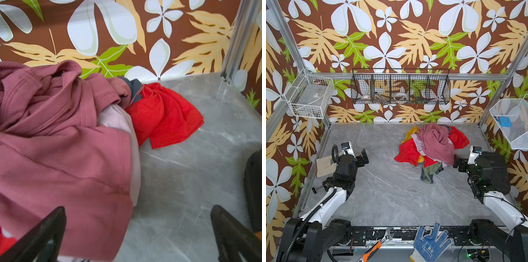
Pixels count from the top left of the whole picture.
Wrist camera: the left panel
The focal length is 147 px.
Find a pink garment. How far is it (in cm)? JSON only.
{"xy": [29, 148], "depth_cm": 13.4}
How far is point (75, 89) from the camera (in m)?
0.205
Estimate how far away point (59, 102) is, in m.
0.168
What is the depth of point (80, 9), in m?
0.365
